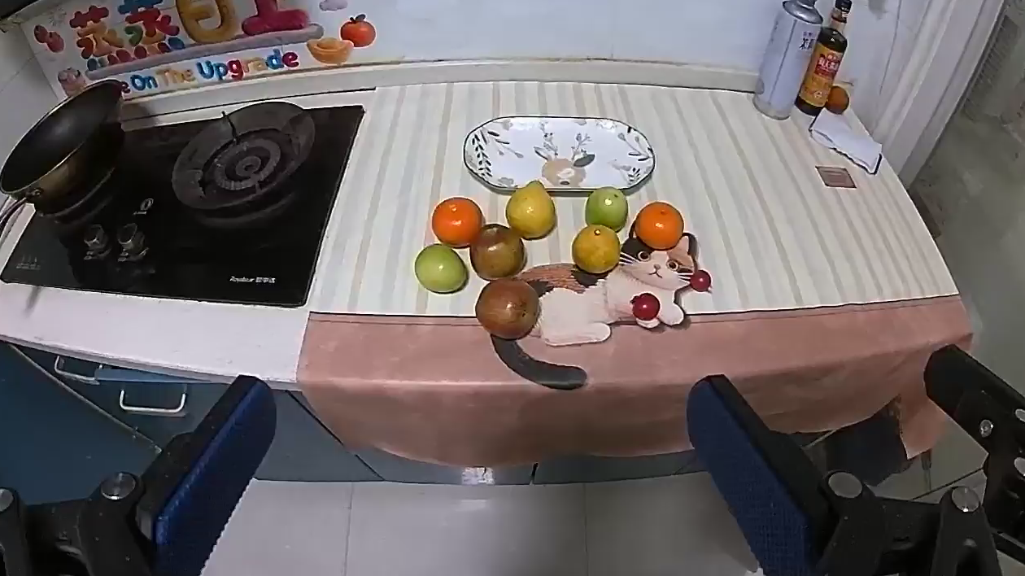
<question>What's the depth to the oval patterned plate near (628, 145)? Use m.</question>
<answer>0.730m</answer>
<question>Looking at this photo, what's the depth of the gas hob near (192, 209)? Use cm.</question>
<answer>63.9cm</answer>
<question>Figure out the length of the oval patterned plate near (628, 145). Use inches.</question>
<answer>11.1in</answer>
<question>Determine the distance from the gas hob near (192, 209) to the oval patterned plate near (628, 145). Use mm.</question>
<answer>658mm</answer>
